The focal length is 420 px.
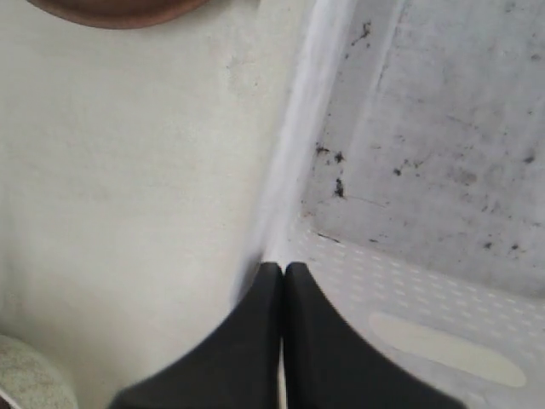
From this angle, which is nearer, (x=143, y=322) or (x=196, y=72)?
(x=196, y=72)

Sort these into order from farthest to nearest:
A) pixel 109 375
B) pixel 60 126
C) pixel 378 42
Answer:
pixel 109 375 → pixel 60 126 → pixel 378 42

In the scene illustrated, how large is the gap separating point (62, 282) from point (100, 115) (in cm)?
9.9

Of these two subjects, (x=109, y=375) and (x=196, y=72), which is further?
(x=109, y=375)

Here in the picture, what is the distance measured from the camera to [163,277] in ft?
0.733

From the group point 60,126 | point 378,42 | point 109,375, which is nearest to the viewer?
point 378,42

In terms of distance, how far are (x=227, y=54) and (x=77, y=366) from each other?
20.1 cm

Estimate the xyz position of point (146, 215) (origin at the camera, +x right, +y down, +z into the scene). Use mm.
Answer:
(-64, 14, 215)

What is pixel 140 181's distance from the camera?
0.210 metres

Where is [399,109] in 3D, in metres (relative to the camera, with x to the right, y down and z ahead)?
(0.055, -0.033, 0.180)

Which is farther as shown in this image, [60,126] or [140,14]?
[60,126]

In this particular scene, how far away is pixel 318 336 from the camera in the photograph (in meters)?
0.078

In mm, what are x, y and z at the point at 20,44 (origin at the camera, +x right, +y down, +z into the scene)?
(-118, -67, 200)

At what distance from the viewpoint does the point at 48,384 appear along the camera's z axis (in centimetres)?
23.5

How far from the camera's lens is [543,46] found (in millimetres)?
165

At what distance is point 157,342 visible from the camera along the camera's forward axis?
0.236 m

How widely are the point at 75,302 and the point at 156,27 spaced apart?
0.511ft

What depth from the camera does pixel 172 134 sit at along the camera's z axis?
200 mm

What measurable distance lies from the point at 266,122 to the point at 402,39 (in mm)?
66

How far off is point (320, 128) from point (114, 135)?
0.327ft

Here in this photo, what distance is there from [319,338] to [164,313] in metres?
0.172

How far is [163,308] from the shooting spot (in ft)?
0.751

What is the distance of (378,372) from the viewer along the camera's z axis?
65mm
